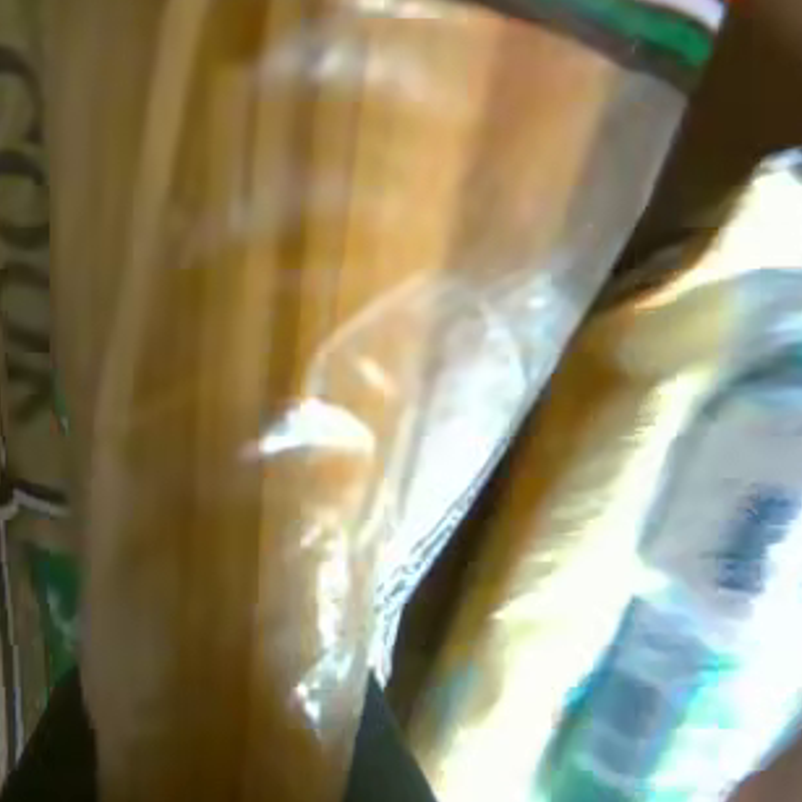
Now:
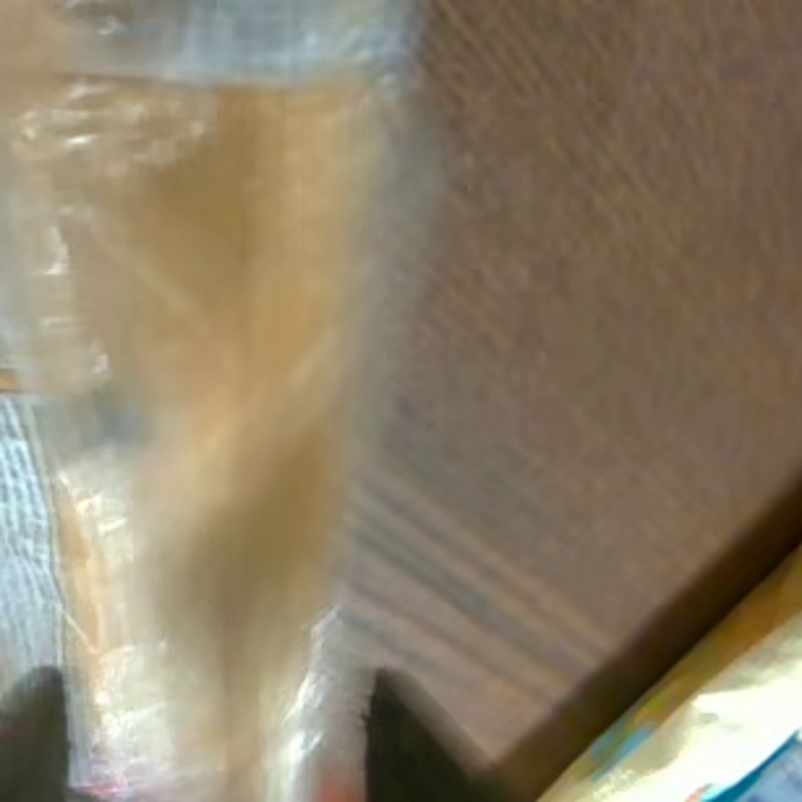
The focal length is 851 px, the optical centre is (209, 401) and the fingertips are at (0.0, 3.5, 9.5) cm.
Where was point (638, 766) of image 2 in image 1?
[477, 705]
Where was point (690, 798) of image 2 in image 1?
[555, 710]
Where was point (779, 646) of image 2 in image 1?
[561, 516]
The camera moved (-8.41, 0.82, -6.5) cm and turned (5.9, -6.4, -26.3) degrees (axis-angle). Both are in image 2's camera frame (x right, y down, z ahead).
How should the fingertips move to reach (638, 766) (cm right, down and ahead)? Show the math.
Same point in image 1: (477, 705)
Lens distortion: small
With the camera's turn undone = (477, 705) rotated by (-5.9, 6.4, 26.3) degrees = (398, 937)
Shift in x = 398 - 638 = -240 px
Pixels from centre = 398 - 209 = 189 px
Depth = (focal length * move right - pixels from centre * move ahead) / shift = (851 * (-8.41) - 189 * (-6.5)) / (-240) = (-7156.91 - (-1228.5)) / (-240) = -5928.41 / (-240) = 24.7 cm
Right of the camera ≈ 12.6 cm
Down from the camera ≈ 10.7 cm
Offset = (right, down, depth) - fingertips = (12.6, 10.7, 24.7) - (0.0, 3.5, 9.5) = (12.6, 7.2, 15.2) cm
Is that point where the fingertips would close? no
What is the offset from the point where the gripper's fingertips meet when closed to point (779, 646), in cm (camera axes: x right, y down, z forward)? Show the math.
Same point in image 1: (561, 516)
Lens distortion: small
With the camera's turn undone = (561, 516) rotated by (-5.9, 6.4, 26.3) degrees = (570, 792)
Shift in x = 570 - 779 = -209 px
Pixels from centre = 570 - 209 = 361 px
Depth = (focal length * move right - pixels from centre * move ahead) / shift = (851 * (-8.41) - 361 * (-6.5)) / (-209) = (-7156.91 - (-2346.5)) / (-209) = -4810.41 / (-209) = 23.0 cm
Right of the camera ≈ 15.6 cm
Down from the camera ≈ 6.7 cm
Offset = (right, down, depth) - fingertips = (15.6, 6.7, 23.0) - (0.0, 3.5, 9.5) = (15.6, 3.2, 13.5) cm
Is that point where the fingertips would close? no
